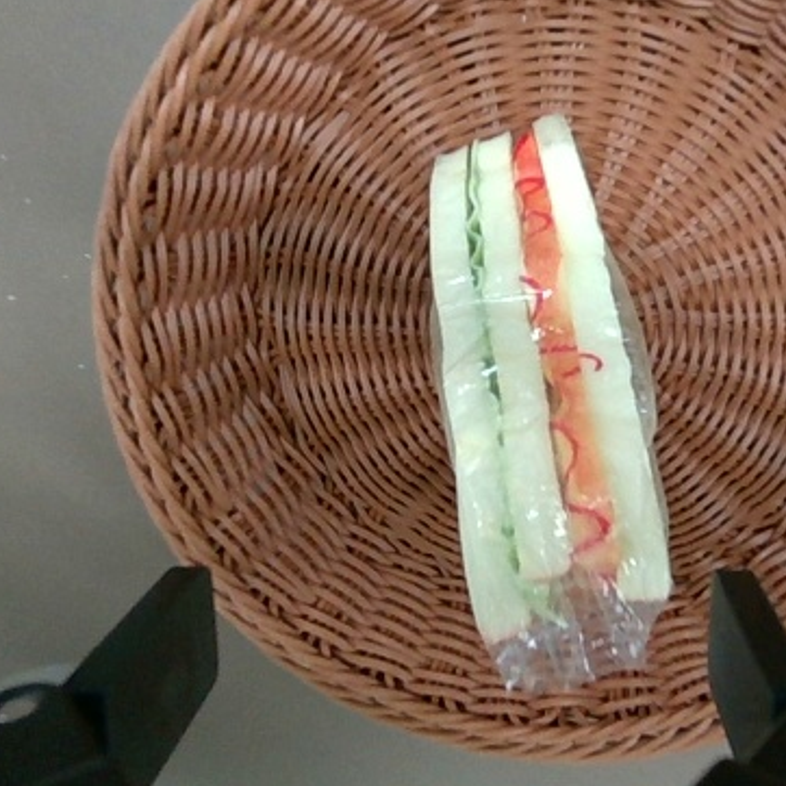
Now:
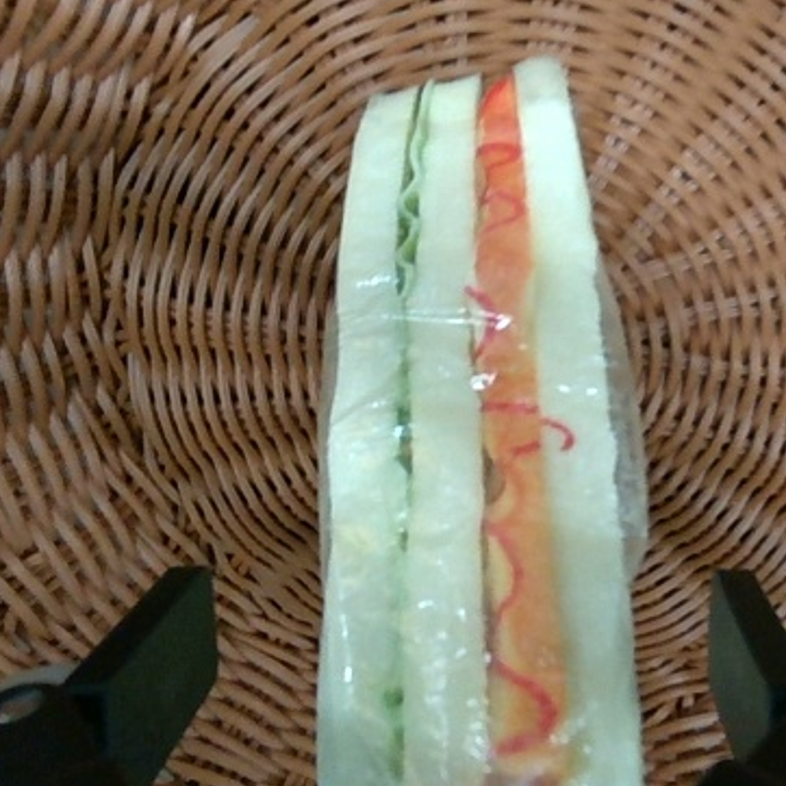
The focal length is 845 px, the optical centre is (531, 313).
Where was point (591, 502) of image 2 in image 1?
[618, 399]
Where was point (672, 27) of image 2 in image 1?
[641, 78]
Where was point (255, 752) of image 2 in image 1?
[406, 647]
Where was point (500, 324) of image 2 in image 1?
[545, 296]
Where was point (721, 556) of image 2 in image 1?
[736, 463]
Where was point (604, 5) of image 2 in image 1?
[592, 69]
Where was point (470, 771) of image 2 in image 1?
[560, 558]
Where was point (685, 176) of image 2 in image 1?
[665, 183]
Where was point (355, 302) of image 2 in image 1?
[447, 296]
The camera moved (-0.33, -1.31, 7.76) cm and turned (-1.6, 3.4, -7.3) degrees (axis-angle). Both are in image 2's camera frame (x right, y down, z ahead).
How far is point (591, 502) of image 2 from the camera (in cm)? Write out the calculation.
In image 1: (618, 399)
Lens distortion: small
Without the rotation = (618, 399) rotated by (1.6, -3.4, 7.3) degrees = (558, 382)
Parallax in y = 382 - 502 = -120 px
Pixels from centre = 382 - 313 = 69 px
Depth = (focal length · move down - pixels from centre · move ahead) / parallax = (845 · (-1.31) - 69 · 7.76) / (-120) = (-1106.95 - 535.44) / (-120) = -1642.39 / (-120) = 13.7 cm
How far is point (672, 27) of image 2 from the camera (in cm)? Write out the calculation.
In image 1: (641, 78)
Lens distortion: small
Without the rotation = (641, 78) rotated by (1.6, -3.4, 7.3) degrees = (622, 67)
Parallax in x = 622 - 672 = -50 px
Pixels from centre = 622 - 531 = 91 px
Depth = (focal length · move right - pixels from centre · move ahead) / parallax = (845 · (-0.33) - 91 · 7.76) / (-50) = (-278.85 - 706.16) / (-50) = -985.01 / (-50) = 19.7 cm
